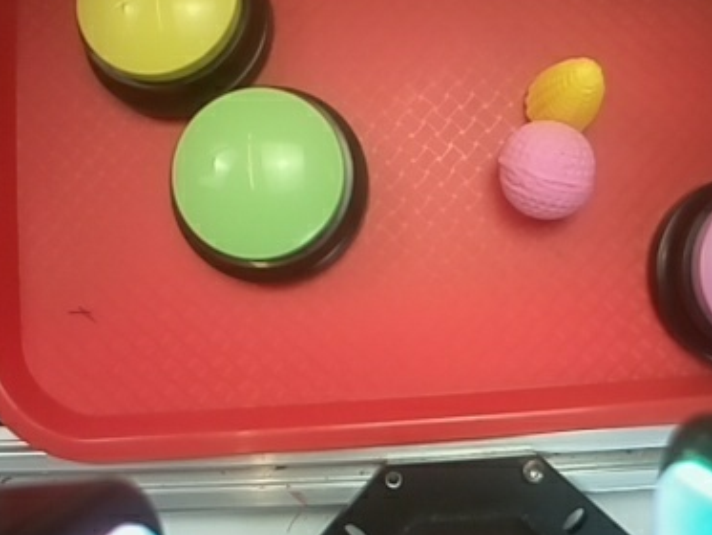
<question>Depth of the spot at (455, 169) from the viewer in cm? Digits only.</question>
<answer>29.2</answer>
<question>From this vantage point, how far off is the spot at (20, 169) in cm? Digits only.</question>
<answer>30.9</answer>
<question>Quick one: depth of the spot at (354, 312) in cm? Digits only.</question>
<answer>29.0</answer>
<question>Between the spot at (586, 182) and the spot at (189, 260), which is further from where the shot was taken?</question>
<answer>spot at (189, 260)</answer>
